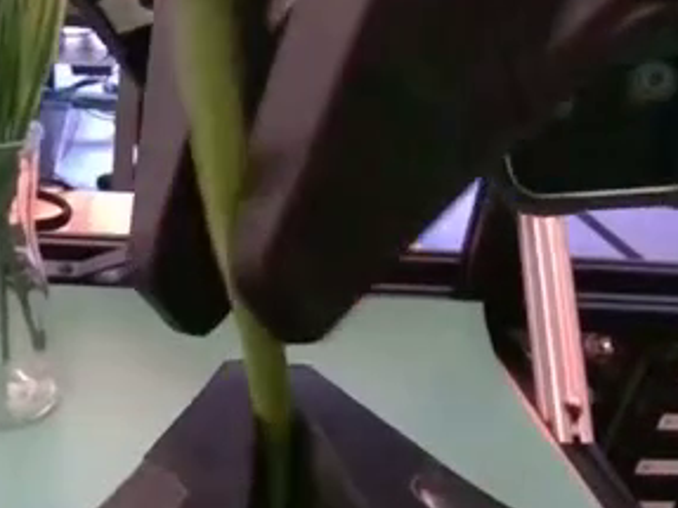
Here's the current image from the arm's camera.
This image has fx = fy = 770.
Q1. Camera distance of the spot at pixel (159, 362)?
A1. approx. 40.0 cm

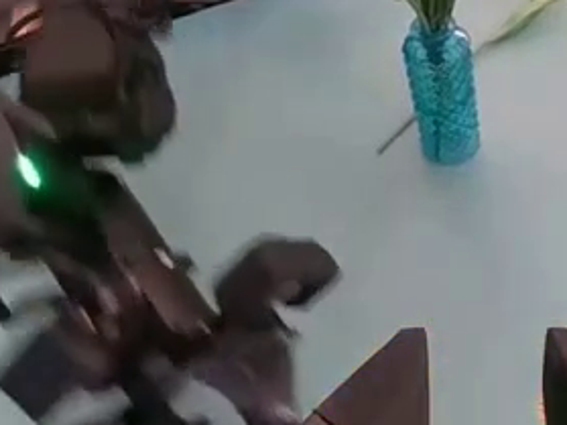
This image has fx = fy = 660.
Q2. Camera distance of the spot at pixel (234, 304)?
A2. approx. 32.8 cm

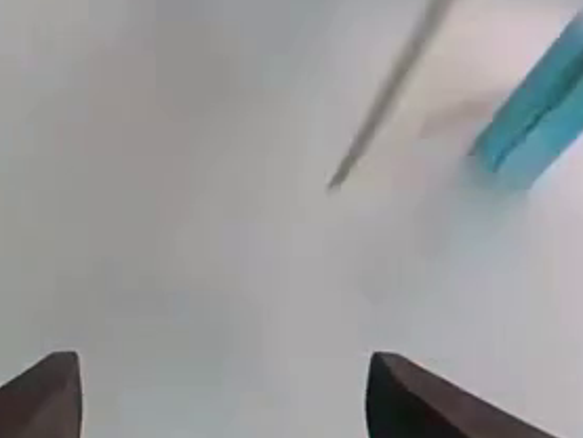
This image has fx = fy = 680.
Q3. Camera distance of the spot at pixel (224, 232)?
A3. approx. 40.5 cm

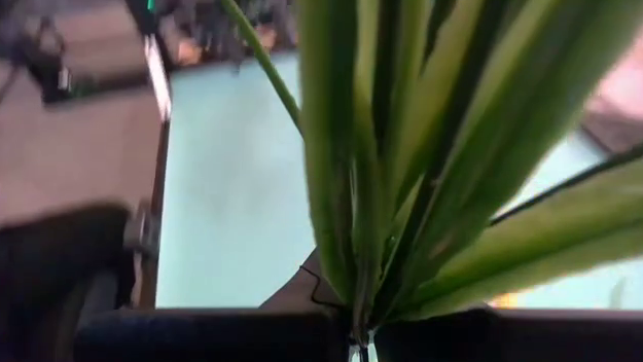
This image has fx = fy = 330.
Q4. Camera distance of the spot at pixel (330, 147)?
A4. approx. 6.6 cm

